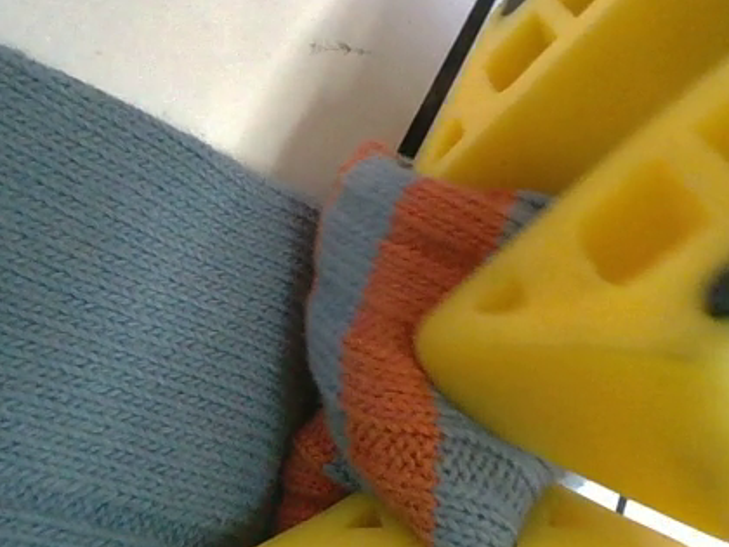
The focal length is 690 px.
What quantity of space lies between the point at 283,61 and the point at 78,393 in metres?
0.056

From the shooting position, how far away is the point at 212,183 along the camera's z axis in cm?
9.8

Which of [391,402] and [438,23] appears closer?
[391,402]

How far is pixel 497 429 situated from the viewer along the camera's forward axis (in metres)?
0.077

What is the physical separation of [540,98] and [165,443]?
2.58 inches

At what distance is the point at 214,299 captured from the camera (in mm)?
98

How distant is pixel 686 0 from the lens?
7.7 cm

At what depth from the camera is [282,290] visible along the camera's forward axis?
10.4 centimetres

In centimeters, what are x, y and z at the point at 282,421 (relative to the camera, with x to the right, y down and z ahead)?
(-1.2, 2.2, 10.3)

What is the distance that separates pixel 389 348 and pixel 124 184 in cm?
4.0

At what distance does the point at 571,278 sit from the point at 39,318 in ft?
0.203

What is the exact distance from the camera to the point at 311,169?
110 millimetres

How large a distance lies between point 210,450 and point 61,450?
0.75 inches

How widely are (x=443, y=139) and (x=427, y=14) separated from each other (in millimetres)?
46

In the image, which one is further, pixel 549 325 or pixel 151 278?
pixel 151 278

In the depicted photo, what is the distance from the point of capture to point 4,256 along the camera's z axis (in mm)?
82

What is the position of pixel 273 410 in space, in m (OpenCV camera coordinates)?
(-0.013, 0.020, 0.102)

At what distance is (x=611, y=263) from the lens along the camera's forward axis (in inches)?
2.44

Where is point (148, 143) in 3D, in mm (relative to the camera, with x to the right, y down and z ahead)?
(-28, -17, 93)

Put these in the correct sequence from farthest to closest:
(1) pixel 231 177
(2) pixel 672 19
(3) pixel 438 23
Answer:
1. (3) pixel 438 23
2. (1) pixel 231 177
3. (2) pixel 672 19

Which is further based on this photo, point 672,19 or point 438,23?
point 438,23

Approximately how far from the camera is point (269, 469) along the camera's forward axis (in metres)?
0.102

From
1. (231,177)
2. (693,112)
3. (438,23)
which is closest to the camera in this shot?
(693,112)
